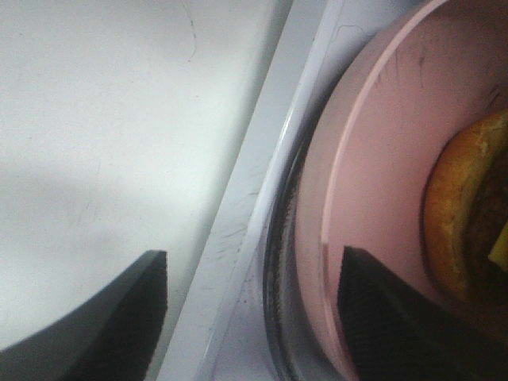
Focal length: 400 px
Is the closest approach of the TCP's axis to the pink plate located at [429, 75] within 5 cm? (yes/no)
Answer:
no
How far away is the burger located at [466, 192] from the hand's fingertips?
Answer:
approx. 13.6 cm
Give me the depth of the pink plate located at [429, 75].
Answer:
approx. 20.4 cm
